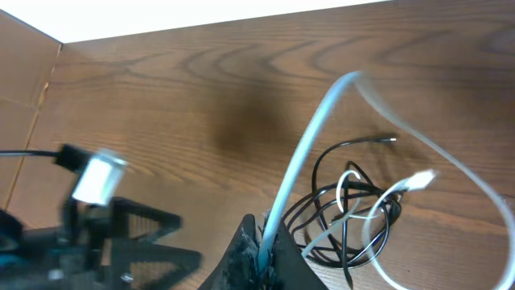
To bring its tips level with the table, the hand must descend 32.8 cm.
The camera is 42.0 cm above the table.
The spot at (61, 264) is 27.7 cm above the table.
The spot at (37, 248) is 28.7 cm above the table.
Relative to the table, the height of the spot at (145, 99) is 0.0 cm.
